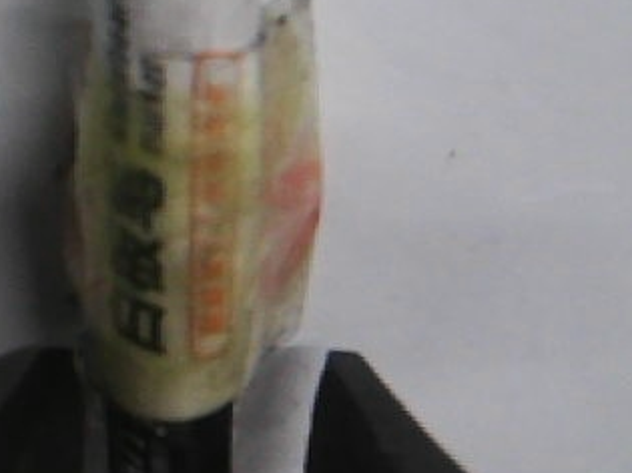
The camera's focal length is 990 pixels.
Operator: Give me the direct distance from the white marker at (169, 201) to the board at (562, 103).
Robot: 0.059 metres
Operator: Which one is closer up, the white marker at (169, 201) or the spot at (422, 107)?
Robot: the white marker at (169, 201)
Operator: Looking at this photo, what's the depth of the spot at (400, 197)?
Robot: 0.126 metres
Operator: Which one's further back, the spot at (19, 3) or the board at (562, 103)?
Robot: the board at (562, 103)
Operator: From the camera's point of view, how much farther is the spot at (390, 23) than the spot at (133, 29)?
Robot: 0.033 metres
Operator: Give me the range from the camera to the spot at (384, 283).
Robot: 0.132 metres
